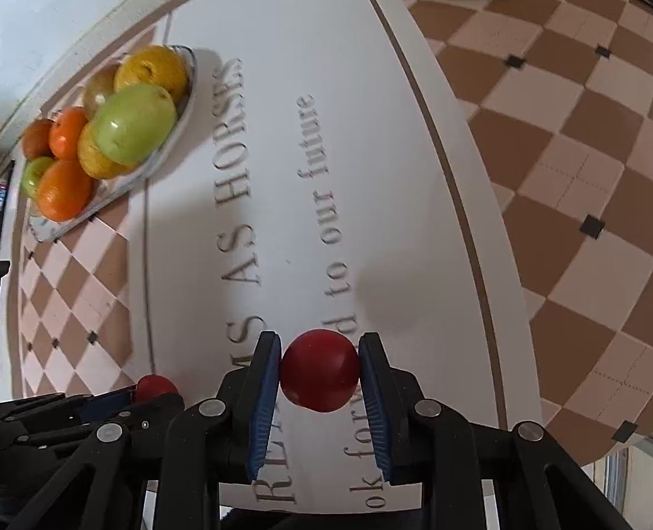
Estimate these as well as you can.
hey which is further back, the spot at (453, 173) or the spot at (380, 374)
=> The spot at (453, 173).
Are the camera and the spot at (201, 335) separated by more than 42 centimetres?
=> No.
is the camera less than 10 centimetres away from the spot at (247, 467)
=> Yes.
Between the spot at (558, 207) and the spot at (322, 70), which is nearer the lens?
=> The spot at (558, 207).
